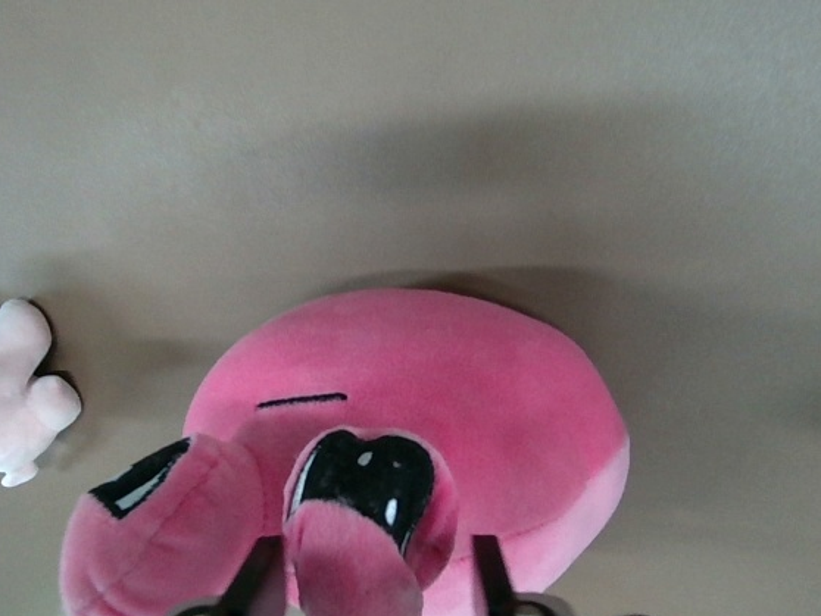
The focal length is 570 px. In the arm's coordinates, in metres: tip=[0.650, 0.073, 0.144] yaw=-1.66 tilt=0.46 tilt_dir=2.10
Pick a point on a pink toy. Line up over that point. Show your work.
Pink toy: pixel (375, 449)
Spot straight below the gripper: (376, 562)
Offset right in the picture ≈ 0.001 m
Offset up in the picture ≈ 0.037 m
Picture right, in the arm's axes = (cos(yaw), sin(yaw)) = (cos(-1.66), sin(-1.66)) = (-0.089, -0.996)
Picture up, in the arm's axes = (-sin(yaw), cos(yaw)) = (0.996, -0.089)
Move = offset right × picture right + offset up × picture up = 0.001 × (-0.089, -0.996) + 0.037 × (0.996, -0.089) = (0.037, -0.004) m
Target = tip + move = (0.650, 0.073) + (0.037, -0.004) = (0.687, 0.069) m
Length of the move = √(0.037² + (-0.004)²) = 0.037 m
Lined up to begin with (within 0.02 m)? 0.037 ≥ 0.02, so no
